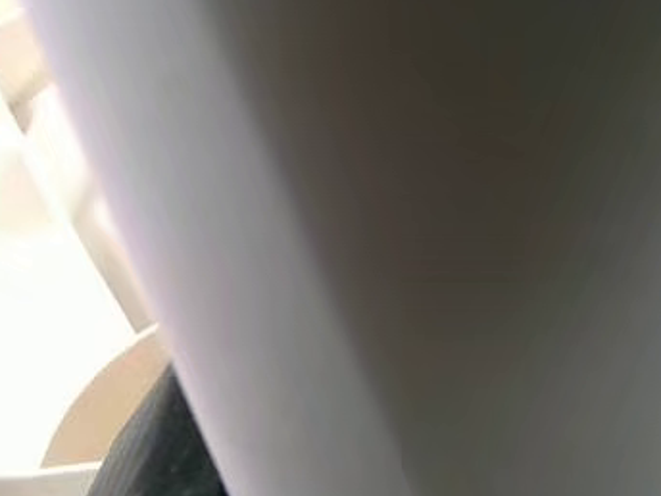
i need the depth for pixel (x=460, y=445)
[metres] 0.058 m
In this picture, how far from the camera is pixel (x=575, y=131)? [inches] 1.7 in
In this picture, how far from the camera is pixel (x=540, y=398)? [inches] 2.2 in
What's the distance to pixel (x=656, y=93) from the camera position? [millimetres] 43 mm
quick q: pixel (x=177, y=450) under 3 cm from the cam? No
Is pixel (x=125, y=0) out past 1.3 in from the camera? Yes
